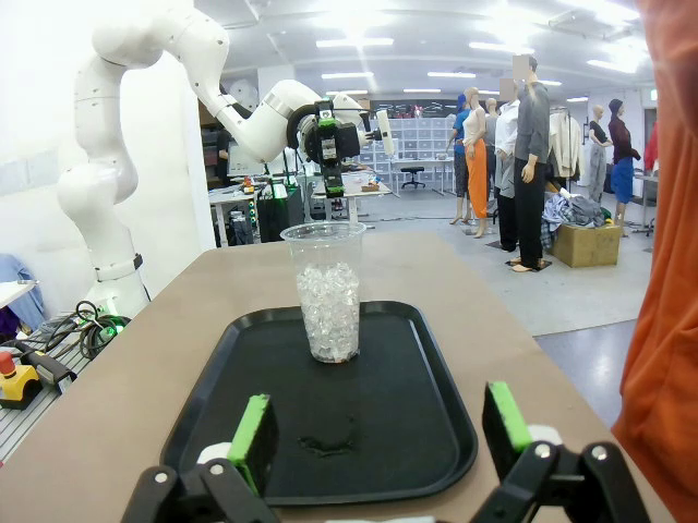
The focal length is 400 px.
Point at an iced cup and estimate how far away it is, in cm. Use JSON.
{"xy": [325, 250], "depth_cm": 39.0}
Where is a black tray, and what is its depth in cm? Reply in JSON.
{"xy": [390, 400], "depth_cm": 34.9}
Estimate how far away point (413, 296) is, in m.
0.584
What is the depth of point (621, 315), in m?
2.236
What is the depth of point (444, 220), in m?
4.910
